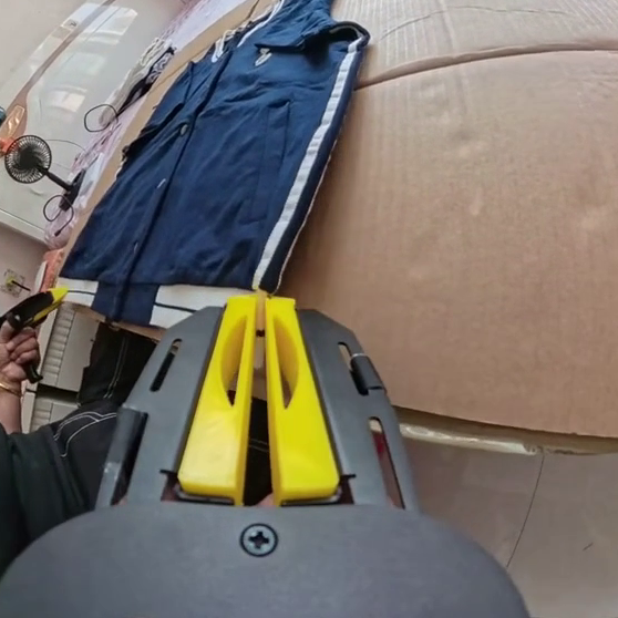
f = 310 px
Q1. How far does the camera sit from the spot at (456, 354)?
A1. 21.3 centimetres

Q2. Now find how far the spot at (52, 409) is from the spot at (456, 354).
A2. 178.0 centimetres

Q3. How far from the camera would you say the spot at (409, 387) is?
A3. 22.5 centimetres

Q4. Estimate the camera's range to the spot at (75, 256).
A4. 70.8 centimetres

Q5. How far is it from the spot at (43, 267) over to the spot at (329, 166)?
A5. 177.6 centimetres

Q6. The spot at (43, 267) or the spot at (86, 307), which one's closer?
A6. the spot at (86, 307)

Q7. closer to camera: the spot at (329, 166) or the spot at (52, 409)?
A7. the spot at (329, 166)

Q8. Determine the distance from the spot at (409, 387) to the spot at (86, 307).
A8. 70.3 centimetres

